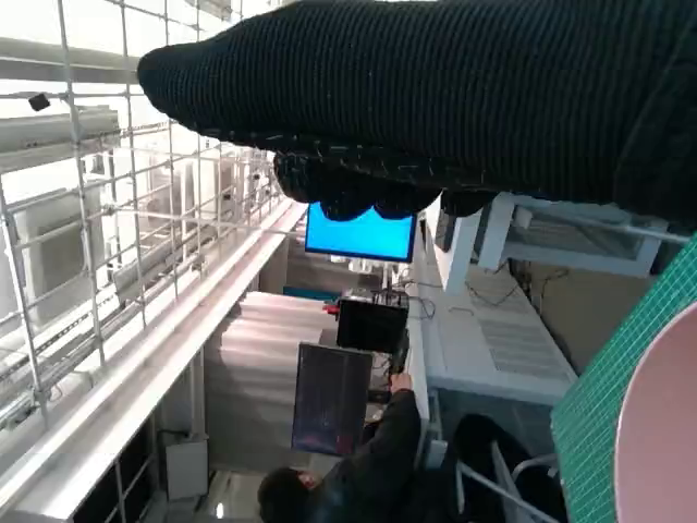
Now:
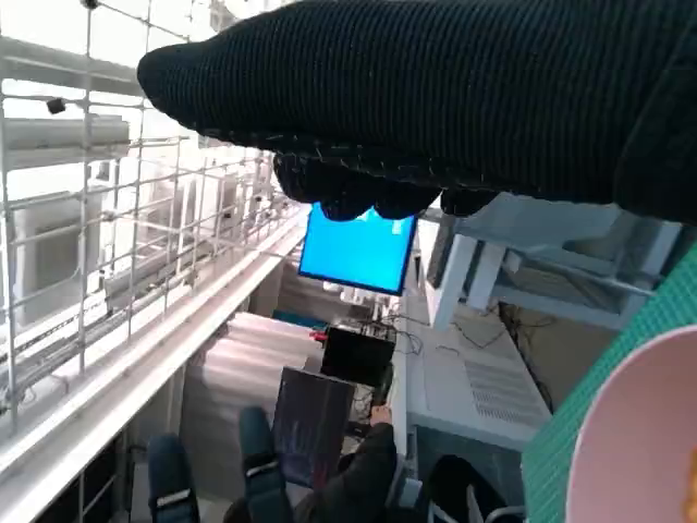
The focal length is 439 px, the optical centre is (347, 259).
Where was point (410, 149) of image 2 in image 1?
on the gripper
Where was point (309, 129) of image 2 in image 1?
on the gripper
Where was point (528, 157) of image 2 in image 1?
on the gripper
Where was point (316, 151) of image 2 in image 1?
on the gripper
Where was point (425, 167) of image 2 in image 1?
on the gripper
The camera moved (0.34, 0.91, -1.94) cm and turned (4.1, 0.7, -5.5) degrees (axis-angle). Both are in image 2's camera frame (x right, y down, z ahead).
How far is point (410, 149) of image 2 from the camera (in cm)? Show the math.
Same point in image 1: it moves with the camera, so can't triangulate
Depth ≈ 6.8 cm
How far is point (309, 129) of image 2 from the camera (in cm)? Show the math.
Same point in image 1: it moves with the camera, so can't triangulate
Depth ≈ 7.2 cm
